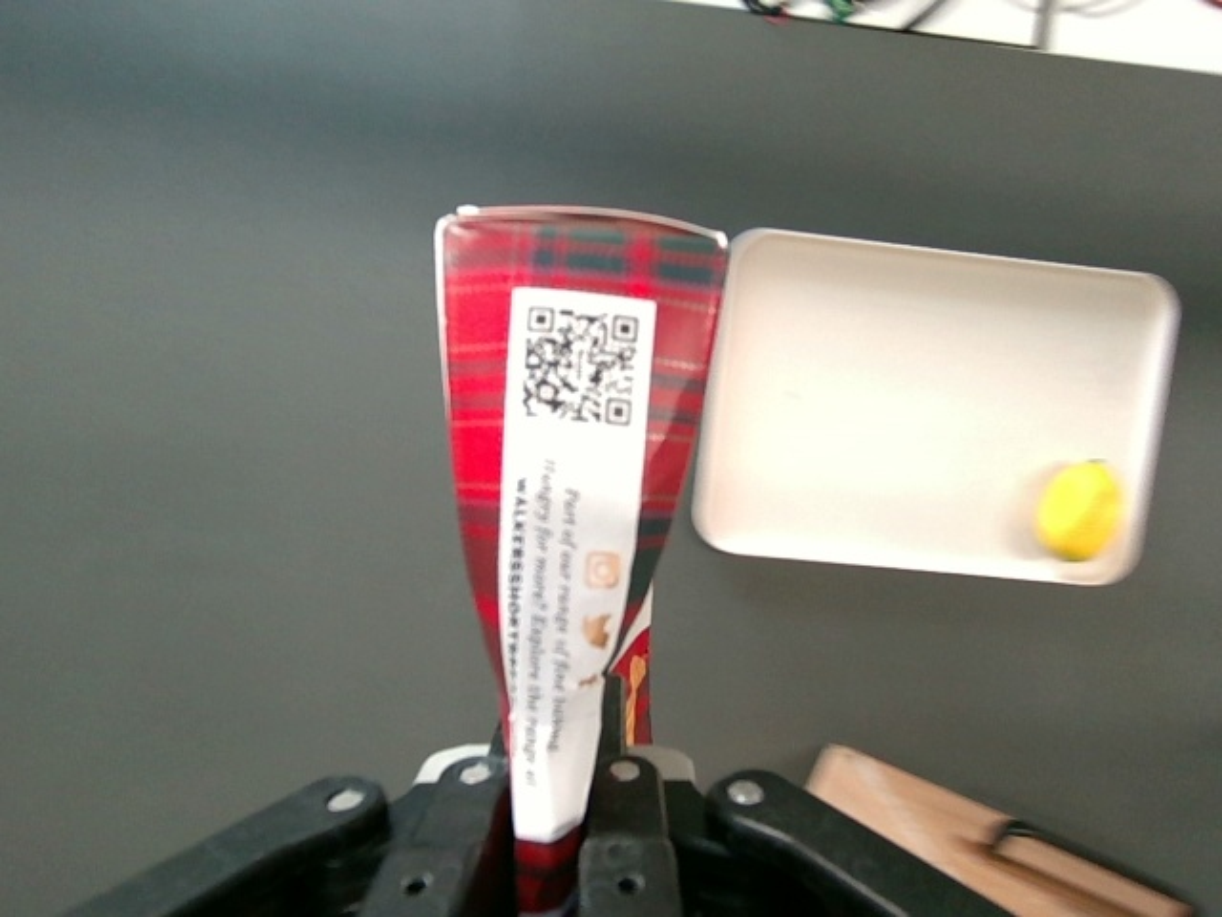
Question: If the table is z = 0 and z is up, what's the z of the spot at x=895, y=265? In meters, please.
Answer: 0.000

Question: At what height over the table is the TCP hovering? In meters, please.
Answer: 0.462

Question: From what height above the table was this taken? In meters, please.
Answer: 0.619

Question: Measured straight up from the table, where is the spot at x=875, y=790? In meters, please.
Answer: 0.051

